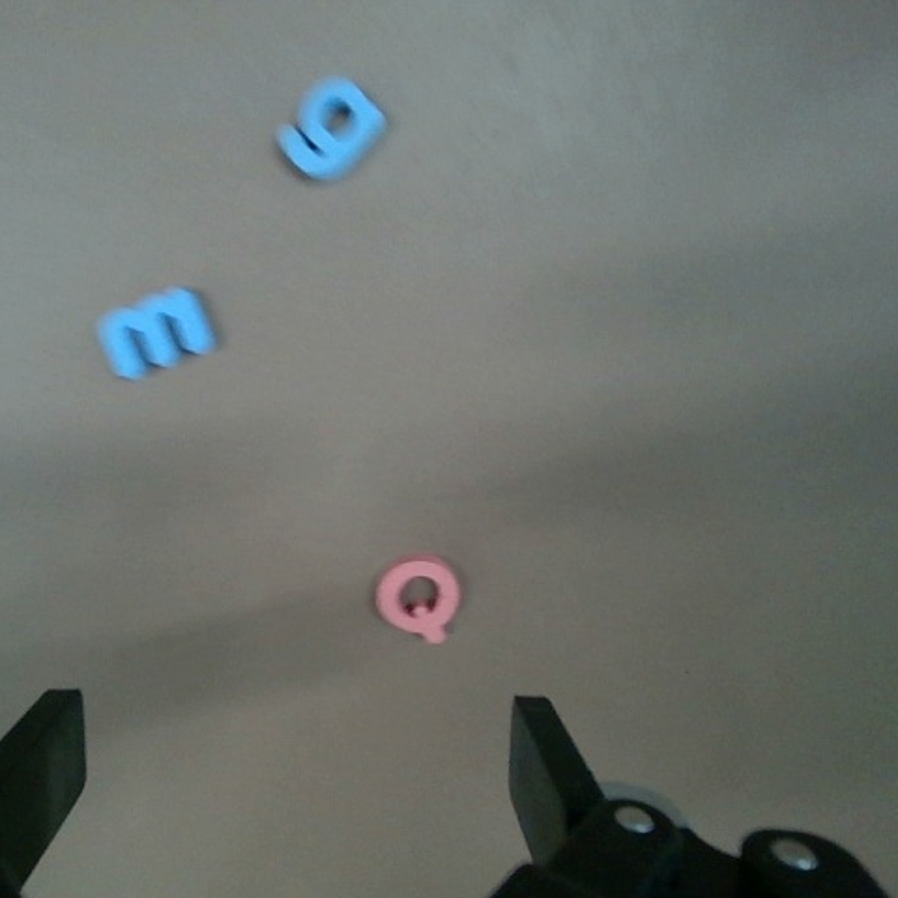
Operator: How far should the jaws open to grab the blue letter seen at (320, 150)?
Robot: 32 mm
